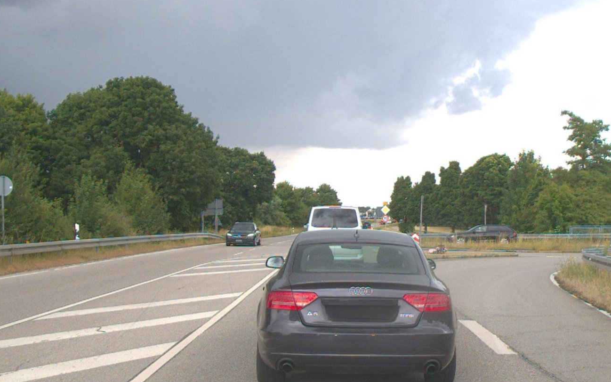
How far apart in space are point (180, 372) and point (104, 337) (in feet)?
8.87

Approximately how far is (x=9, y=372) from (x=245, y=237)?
40.4 m

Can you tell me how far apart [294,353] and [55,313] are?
762 centimetres

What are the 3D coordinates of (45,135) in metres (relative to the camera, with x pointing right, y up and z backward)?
(-20.20, 4.09, -61.08)

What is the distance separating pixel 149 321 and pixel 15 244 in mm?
16661

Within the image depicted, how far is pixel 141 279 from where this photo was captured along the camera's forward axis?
19677 millimetres

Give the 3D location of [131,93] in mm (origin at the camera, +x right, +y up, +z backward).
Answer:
(-13154, 7039, -58841)

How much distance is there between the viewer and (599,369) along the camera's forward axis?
766cm

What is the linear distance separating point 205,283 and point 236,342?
9357 mm

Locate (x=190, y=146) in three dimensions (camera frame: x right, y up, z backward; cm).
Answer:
(-857, 314, -5796)

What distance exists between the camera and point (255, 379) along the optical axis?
7.43 meters

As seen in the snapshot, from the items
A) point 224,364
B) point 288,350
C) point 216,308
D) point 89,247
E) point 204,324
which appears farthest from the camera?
point 89,247

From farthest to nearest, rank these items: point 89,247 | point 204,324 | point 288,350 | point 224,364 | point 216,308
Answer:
point 89,247 > point 216,308 > point 204,324 > point 224,364 > point 288,350

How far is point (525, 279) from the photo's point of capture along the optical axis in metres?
20.8

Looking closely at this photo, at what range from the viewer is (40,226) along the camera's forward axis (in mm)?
29365

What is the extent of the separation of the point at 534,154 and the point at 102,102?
42130mm

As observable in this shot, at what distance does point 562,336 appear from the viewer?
987cm

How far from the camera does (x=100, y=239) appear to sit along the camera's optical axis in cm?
3087

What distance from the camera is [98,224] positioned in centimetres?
3643

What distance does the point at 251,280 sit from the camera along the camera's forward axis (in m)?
19.7

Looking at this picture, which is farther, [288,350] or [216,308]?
[216,308]

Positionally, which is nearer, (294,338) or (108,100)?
(294,338)

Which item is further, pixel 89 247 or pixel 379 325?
pixel 89 247
